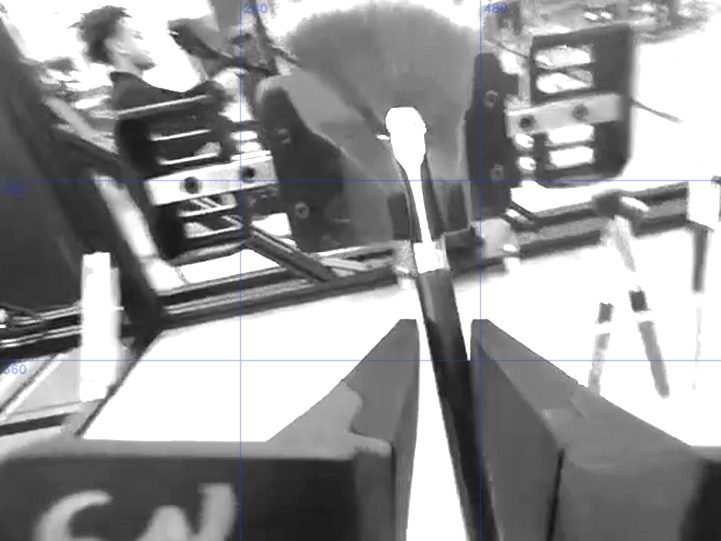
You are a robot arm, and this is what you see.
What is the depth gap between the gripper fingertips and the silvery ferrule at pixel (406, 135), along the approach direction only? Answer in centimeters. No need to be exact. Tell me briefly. Looks like 2 cm.
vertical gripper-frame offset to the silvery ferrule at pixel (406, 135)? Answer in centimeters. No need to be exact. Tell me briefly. That's 5 cm up, gripper frame.
